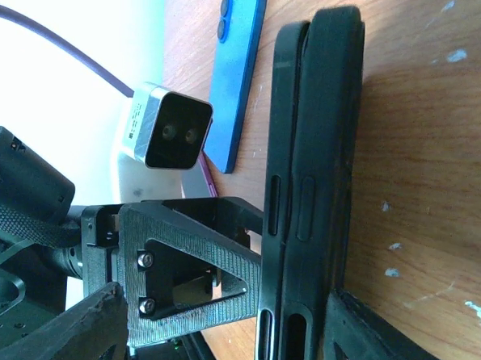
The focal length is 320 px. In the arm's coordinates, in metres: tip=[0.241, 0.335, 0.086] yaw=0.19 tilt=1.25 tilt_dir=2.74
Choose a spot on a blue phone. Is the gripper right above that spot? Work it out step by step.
Blue phone: pixel (239, 29)
Where the gripper would land: (281, 291)
Offset right in the picture: about -0.122 m
Offset up in the picture: about 0.167 m
Picture right, in the arm's axes = (cos(yaw), sin(yaw)) = (cos(0.19), sin(0.19)) = (0.982, 0.189)
Picture up, in the arm's axes = (-sin(yaw), cos(yaw)) = (-0.189, 0.982)
Move = offset right * picture right + offset up * picture up = -0.122 * (0.982, 0.189) + 0.167 * (-0.189, 0.982) = (-0.151, 0.141) m
New position = tip + move = (0.241, 0.335) + (-0.151, 0.141) = (0.090, 0.476) m
Length of the move = sqrt((-0.151)^2 + 0.141^2) = 0.207 m
Lined up (within 0.02 m)? 0.207 >= 0.02, so no
